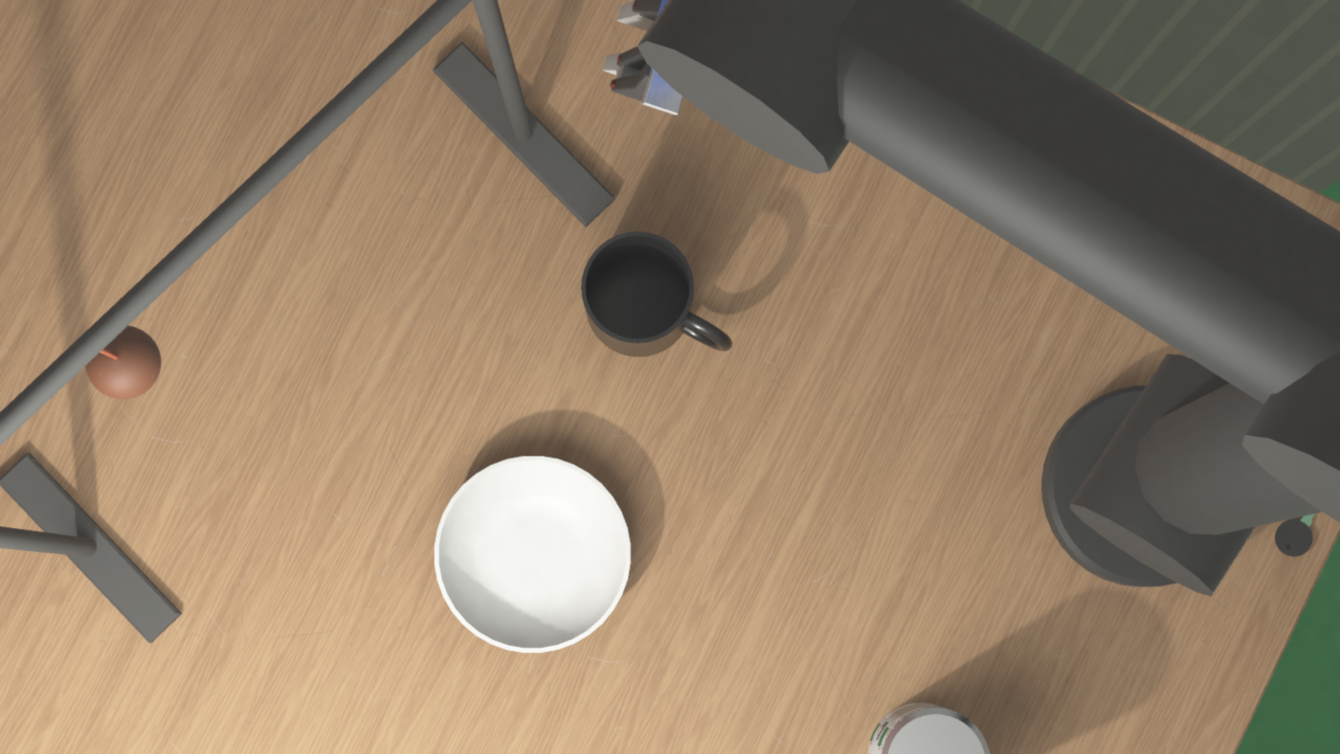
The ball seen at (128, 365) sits 1.41 metres from the camera.
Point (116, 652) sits 1.77 metres from the camera.
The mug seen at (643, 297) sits 1.80 metres from the camera.
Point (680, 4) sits 1.15 metres from the camera.
